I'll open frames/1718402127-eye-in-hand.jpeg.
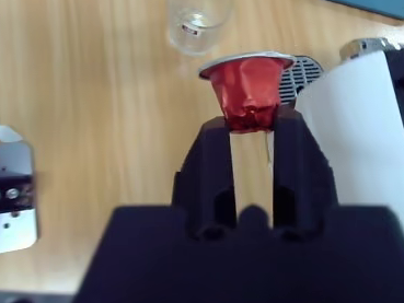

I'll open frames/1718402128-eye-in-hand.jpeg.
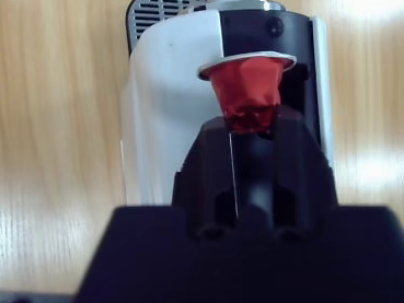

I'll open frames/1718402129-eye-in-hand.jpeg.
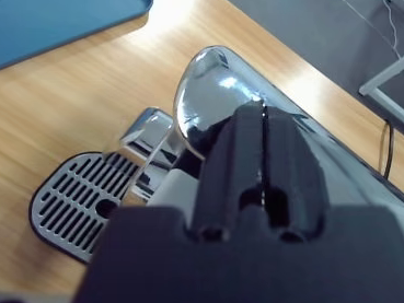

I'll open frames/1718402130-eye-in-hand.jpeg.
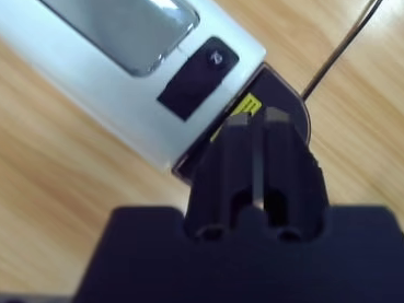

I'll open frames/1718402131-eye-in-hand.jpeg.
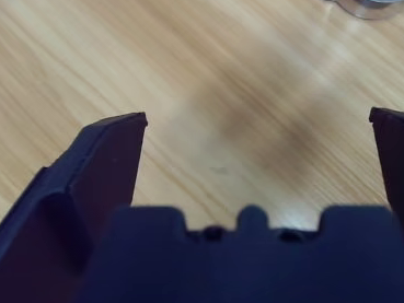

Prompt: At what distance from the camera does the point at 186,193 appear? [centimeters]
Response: ~24.7 cm

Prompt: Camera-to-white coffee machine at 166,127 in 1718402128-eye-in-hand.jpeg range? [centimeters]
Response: ~15.6 cm

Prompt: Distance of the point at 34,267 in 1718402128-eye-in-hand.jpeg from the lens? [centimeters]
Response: ~32.5 cm

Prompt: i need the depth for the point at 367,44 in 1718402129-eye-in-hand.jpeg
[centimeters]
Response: ~195.7 cm

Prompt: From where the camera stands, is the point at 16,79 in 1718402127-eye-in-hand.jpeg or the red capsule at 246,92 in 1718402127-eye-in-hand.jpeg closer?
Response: The red capsule at 246,92 in 1718402127-eye-in-hand.jpeg

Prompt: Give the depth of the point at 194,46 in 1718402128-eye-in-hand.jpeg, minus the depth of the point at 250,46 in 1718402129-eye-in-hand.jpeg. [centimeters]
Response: -32.7 cm

